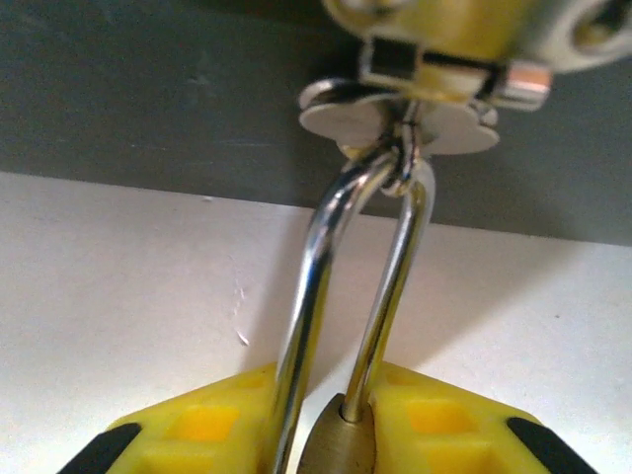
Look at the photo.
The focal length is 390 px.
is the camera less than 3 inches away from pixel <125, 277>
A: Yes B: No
B
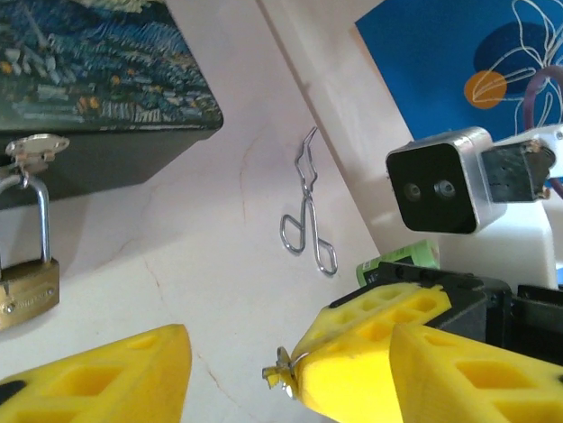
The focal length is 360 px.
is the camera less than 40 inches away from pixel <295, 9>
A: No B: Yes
B
